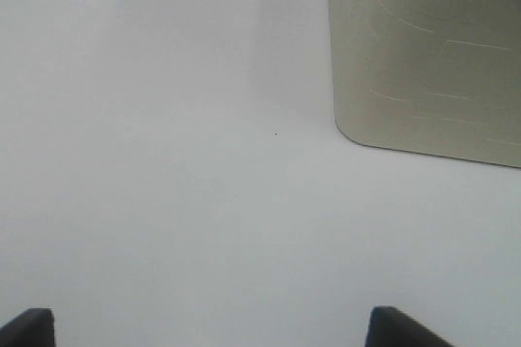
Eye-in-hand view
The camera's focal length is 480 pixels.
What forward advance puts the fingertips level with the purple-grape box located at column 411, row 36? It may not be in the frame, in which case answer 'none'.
none
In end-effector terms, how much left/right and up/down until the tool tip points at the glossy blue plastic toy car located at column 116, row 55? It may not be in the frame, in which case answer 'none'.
none
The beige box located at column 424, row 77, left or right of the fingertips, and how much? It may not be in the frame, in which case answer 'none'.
Right 16.0 cm.
